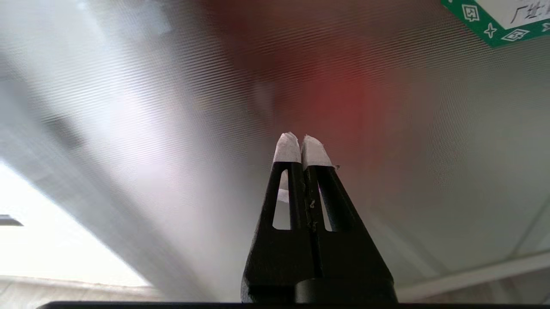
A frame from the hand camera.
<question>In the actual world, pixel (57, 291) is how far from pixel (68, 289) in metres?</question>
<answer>~0.06 metres</answer>
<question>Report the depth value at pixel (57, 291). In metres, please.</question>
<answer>~1.51 metres</answer>
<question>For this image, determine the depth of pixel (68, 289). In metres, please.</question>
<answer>~1.51 metres</answer>
